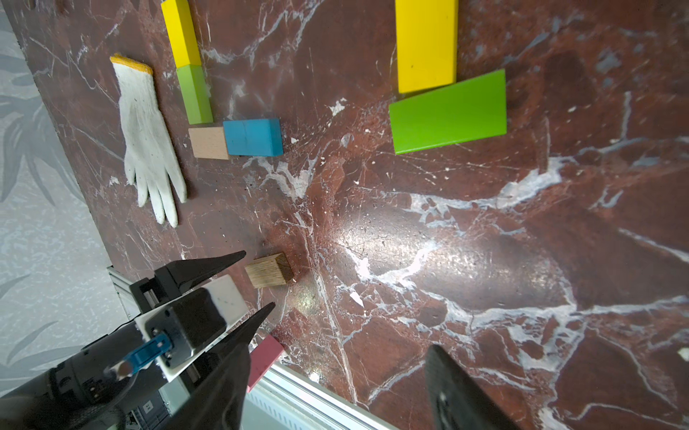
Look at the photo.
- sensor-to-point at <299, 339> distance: 30.8 cm
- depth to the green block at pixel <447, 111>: 13.7 cm
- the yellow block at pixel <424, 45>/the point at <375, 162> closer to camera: the yellow block at pixel <424, 45>
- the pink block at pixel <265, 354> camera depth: 31.8 cm
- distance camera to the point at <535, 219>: 14.4 cm
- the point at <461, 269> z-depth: 17.6 cm
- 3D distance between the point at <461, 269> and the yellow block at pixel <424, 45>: 13.8 cm
